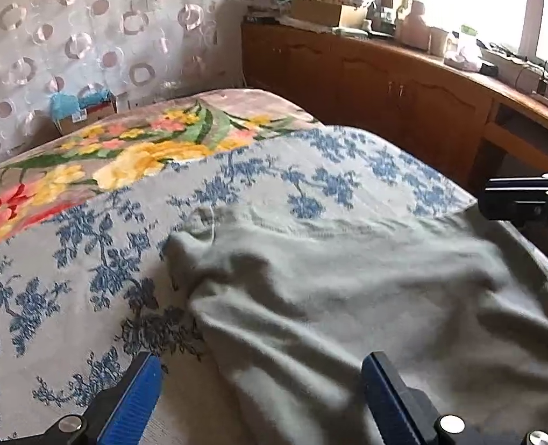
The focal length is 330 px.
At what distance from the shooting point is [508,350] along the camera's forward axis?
126 millimetres

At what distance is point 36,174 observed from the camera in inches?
29.12

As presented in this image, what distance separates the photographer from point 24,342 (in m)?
0.130

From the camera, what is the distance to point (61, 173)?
2.415 feet

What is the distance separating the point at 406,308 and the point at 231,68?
6.397ft

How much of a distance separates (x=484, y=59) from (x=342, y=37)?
0.621m

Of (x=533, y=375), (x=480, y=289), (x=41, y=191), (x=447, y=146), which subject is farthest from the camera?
(x=447, y=146)

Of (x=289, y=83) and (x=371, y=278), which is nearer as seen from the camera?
(x=371, y=278)

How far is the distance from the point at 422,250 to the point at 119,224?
0.192 meters

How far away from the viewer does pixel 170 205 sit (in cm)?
21.9

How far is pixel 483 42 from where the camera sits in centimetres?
109.4

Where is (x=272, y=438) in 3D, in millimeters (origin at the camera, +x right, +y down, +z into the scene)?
(0, 74, 97)

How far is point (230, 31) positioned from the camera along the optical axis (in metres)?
1.689

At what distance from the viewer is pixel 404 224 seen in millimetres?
208

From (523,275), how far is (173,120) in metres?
1.028

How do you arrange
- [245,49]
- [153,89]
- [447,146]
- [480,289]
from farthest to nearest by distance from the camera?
[245,49]
[153,89]
[447,146]
[480,289]

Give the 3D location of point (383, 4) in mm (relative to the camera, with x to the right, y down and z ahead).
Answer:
(559, -1141, 1369)

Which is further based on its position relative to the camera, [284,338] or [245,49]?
[245,49]

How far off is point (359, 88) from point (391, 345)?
55.38 inches

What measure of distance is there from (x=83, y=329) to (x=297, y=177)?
178 millimetres

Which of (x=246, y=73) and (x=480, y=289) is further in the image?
(x=246, y=73)

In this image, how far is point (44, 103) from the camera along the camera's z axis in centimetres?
131.2

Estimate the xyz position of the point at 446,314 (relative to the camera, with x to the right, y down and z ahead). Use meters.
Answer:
(0.087, 0.043, 0.147)
